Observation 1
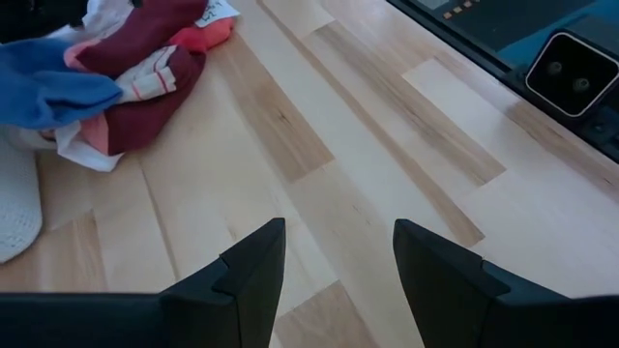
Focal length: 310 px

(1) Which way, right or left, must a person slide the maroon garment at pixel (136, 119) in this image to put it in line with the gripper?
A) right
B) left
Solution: A
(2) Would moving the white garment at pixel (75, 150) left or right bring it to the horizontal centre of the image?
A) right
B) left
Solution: A
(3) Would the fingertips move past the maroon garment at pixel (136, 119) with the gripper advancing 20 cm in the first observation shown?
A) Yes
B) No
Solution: A
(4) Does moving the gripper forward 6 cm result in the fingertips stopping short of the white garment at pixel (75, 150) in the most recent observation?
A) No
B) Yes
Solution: B
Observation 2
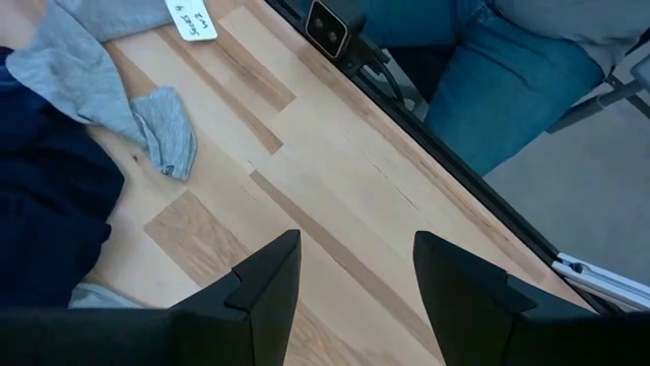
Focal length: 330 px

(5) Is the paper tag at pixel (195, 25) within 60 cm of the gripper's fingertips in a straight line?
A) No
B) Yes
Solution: B
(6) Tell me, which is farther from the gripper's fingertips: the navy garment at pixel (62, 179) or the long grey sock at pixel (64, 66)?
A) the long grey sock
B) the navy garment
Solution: A
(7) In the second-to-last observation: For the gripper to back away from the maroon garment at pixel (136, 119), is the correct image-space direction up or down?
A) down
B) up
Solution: A
